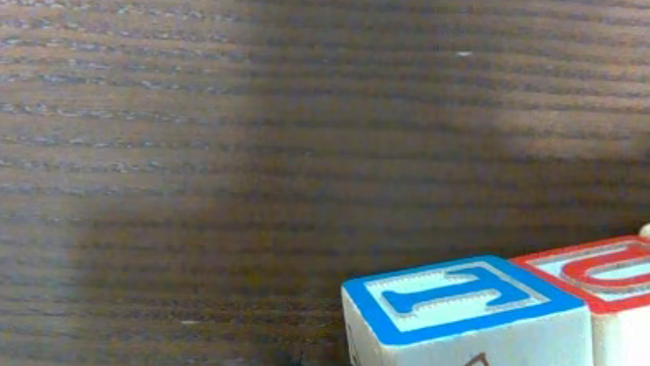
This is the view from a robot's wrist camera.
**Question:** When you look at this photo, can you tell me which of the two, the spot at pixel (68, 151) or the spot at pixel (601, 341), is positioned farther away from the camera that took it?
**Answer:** Probably the spot at pixel (68, 151).

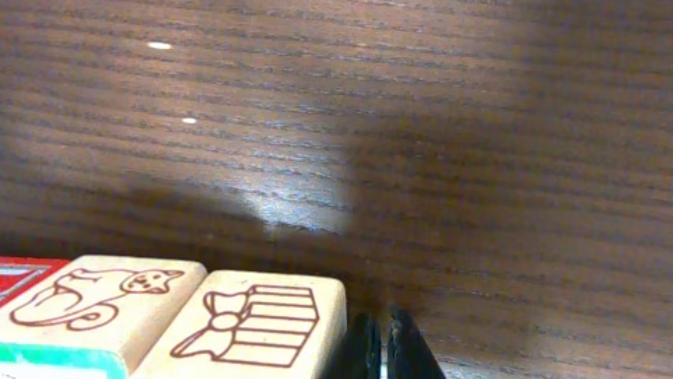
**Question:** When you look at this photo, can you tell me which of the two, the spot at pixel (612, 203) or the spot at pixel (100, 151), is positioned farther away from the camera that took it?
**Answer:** Probably the spot at pixel (100, 151).

